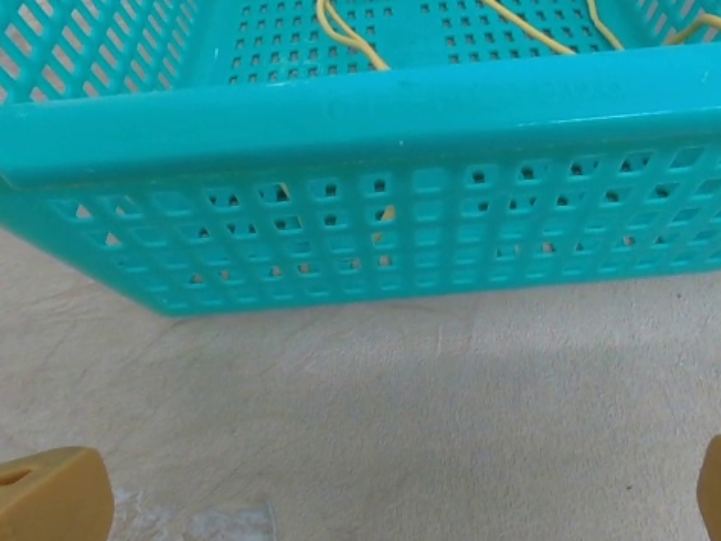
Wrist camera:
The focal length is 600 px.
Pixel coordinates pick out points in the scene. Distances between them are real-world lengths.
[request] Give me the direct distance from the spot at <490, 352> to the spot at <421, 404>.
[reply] 2.6 cm
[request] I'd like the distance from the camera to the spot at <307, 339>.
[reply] 18.7 cm
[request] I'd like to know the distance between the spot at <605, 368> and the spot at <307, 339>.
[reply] 9.0 cm
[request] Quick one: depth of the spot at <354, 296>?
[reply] 18.3 cm
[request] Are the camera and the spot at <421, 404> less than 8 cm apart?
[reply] no
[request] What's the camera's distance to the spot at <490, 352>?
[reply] 17.7 cm
